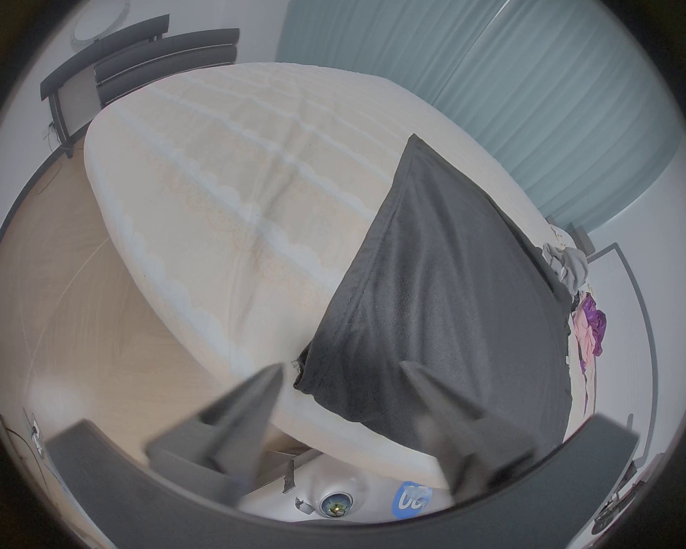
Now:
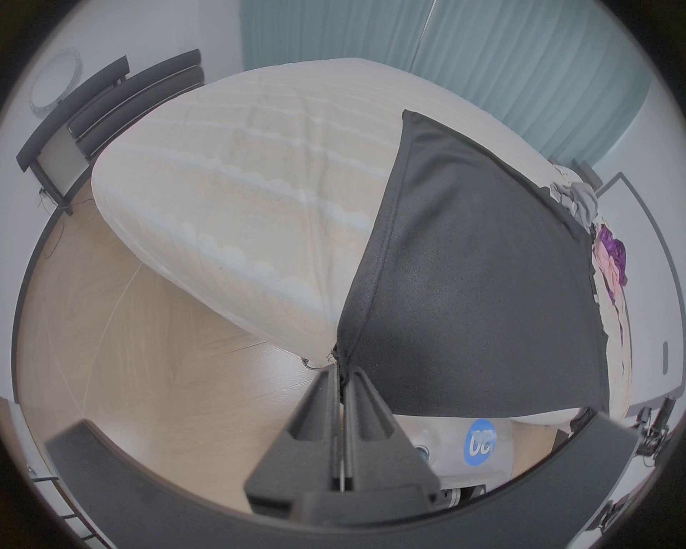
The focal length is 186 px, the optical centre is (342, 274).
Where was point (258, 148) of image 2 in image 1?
[228, 145]
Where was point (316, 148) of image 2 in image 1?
[289, 158]
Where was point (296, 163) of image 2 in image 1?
[258, 171]
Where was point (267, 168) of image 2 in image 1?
[225, 171]
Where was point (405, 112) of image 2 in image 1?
[412, 137]
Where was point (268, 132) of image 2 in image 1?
[248, 129]
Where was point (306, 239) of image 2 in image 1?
[231, 267]
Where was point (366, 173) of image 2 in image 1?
[334, 198]
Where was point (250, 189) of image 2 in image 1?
[197, 192]
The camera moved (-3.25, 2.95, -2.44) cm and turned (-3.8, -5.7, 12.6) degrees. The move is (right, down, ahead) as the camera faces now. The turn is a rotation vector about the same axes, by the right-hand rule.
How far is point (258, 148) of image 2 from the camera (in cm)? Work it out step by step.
Match in image 1: (228, 145)
Lens distortion: too large to triangulate
Depth ≈ 17.4 cm
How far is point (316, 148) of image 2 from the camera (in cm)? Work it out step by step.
Match in image 1: (289, 158)
Lens distortion: too large to triangulate
Depth ≈ 18.6 cm
